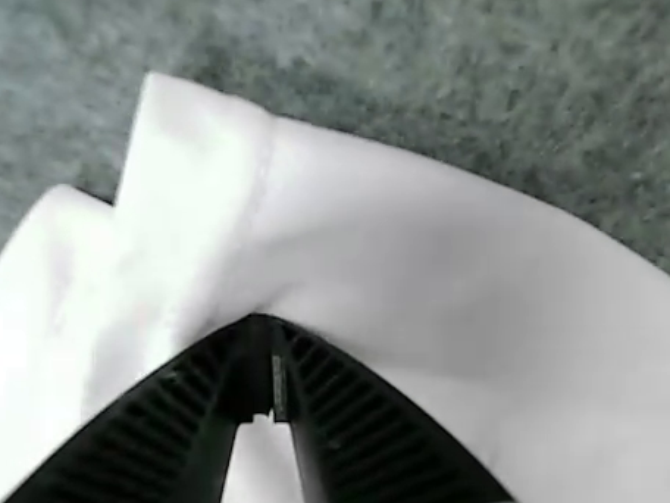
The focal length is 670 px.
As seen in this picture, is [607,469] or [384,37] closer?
[384,37]

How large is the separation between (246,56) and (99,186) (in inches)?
1.21

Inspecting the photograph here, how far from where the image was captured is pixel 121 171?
0.337 feet

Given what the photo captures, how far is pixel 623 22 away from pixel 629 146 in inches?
0.82

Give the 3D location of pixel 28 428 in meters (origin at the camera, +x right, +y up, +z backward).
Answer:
(-0.059, -0.034, -0.127)

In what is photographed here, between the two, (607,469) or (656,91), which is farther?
(607,469)

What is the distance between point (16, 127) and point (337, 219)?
0.051m

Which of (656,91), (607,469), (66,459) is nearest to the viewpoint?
(66,459)

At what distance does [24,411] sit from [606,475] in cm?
11.6

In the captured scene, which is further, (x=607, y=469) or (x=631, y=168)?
(x=607, y=469)

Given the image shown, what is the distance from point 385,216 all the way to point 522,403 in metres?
0.050

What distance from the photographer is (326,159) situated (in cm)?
10.8

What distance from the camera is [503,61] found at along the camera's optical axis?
10.5cm

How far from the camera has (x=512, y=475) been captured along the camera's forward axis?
0.463 feet

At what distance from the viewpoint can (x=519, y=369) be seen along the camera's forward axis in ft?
0.430

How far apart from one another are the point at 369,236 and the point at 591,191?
1.54 inches

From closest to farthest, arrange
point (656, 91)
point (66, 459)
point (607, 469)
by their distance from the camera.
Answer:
1. point (66, 459)
2. point (656, 91)
3. point (607, 469)

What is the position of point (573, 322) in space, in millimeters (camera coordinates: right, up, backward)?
(44, -13, -127)

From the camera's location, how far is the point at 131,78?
95 mm

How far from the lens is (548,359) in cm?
13.0

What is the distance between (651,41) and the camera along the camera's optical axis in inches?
4.19

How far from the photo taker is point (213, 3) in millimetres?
96

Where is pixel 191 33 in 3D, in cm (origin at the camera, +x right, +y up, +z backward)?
(-2.1, 3.3, -9.8)
